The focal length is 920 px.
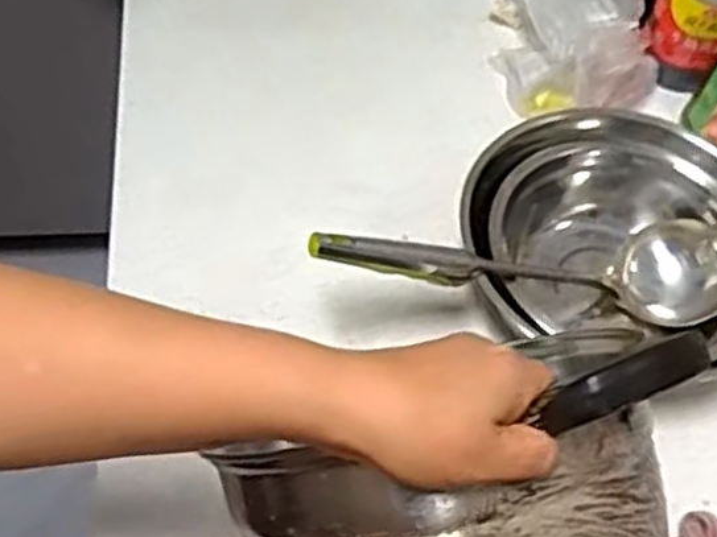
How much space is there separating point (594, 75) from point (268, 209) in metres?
0.304

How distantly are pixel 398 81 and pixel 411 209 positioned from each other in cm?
13.6

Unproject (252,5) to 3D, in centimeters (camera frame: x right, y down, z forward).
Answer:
(-10.4, -25.7, 90.4)

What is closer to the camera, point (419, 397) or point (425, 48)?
point (419, 397)

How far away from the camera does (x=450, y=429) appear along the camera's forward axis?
364 millimetres

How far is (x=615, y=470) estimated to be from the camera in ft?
1.424

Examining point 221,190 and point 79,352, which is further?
point 221,190

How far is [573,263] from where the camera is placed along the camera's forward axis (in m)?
0.775

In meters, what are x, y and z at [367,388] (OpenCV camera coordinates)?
(0.003, 0.047, 0.359)

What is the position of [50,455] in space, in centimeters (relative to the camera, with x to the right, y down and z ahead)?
(-12.3, 7.5, 35.6)

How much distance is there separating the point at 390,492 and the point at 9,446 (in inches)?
6.43

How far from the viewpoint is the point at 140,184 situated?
75.7 centimetres

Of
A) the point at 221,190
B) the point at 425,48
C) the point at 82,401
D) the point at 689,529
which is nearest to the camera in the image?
the point at 82,401

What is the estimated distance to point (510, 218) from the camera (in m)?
0.750

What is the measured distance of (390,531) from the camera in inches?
16.14

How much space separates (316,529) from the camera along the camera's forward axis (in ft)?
1.386

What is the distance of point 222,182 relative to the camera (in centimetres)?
76.9

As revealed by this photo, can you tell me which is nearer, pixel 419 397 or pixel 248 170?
pixel 419 397

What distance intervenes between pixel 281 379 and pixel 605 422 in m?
0.166

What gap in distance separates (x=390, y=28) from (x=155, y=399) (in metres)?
0.625

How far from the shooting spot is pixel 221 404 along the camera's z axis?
0.349 metres

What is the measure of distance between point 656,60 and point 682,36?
0.028 metres

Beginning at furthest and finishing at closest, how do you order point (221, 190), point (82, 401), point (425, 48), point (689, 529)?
point (425, 48) → point (221, 190) → point (689, 529) → point (82, 401)
